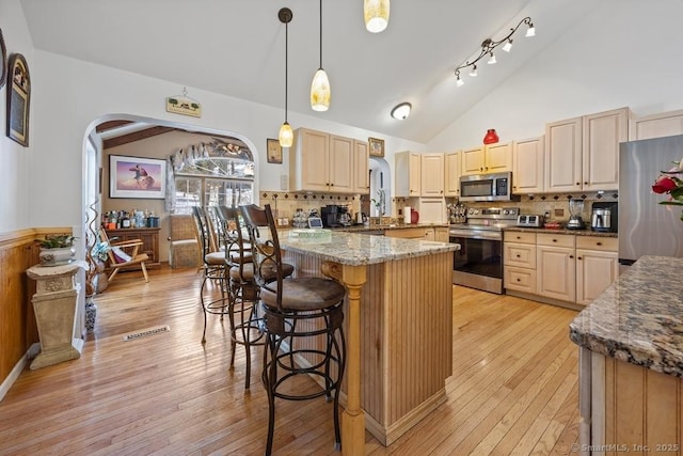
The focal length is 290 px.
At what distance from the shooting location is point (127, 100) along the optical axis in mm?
2762

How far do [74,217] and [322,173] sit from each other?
8.39 feet

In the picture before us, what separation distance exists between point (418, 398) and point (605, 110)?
166 inches

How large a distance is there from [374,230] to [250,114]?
2187 millimetres

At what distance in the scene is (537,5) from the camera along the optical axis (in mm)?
3443

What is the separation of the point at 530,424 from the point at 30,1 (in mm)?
4199

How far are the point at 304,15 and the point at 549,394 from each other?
140 inches

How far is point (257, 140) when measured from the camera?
142 inches

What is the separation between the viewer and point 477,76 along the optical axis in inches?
167

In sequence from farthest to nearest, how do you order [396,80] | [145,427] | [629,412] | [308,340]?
1. [396,80]
2. [308,340]
3. [145,427]
4. [629,412]

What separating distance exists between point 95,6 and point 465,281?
4.86 metres

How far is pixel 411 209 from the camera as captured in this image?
5094 mm

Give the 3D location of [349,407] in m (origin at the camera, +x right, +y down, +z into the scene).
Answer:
(0.04, 0.81, 1.31)

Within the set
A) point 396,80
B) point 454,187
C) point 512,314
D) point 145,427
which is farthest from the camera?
point 454,187

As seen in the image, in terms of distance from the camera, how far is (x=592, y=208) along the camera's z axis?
353cm

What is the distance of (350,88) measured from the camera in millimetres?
3760

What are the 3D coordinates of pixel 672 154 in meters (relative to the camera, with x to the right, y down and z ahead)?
(2.95, -0.65, 2.58)

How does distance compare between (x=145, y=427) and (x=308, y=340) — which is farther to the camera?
(x=308, y=340)

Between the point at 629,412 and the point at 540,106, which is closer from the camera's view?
the point at 629,412

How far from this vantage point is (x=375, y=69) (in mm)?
3609

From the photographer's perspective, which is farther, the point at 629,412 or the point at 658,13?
the point at 658,13

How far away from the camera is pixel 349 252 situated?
53.0 inches

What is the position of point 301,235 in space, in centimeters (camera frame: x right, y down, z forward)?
(-28, 5, 205)
